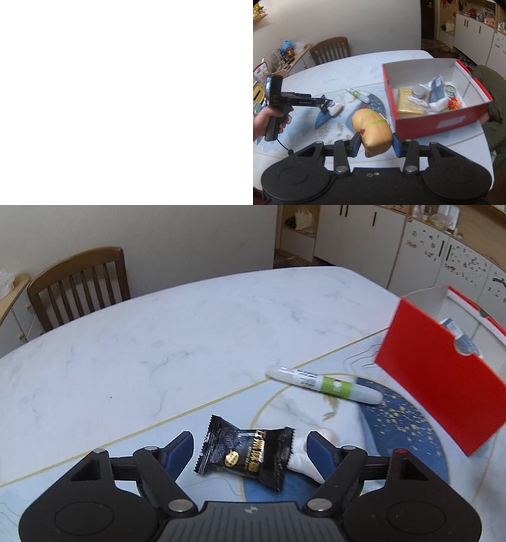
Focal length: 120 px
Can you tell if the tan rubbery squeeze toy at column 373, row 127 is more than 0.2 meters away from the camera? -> nope
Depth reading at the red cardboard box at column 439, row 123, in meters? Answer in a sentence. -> By my estimate, the red cardboard box at column 439, row 123 is 0.230 meters from the camera.
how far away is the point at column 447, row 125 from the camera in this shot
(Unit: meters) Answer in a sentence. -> The picture puts the point at column 447, row 125 at a depth of 0.246 meters.
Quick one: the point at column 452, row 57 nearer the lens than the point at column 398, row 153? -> nope
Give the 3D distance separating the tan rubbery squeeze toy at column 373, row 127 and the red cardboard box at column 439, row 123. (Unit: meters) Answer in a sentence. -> The distance from the tan rubbery squeeze toy at column 373, row 127 to the red cardboard box at column 439, row 123 is 0.176 meters.
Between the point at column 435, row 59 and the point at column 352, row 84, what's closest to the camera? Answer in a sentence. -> Of the point at column 435, row 59 and the point at column 352, row 84, the camera is closer to the point at column 435, row 59.
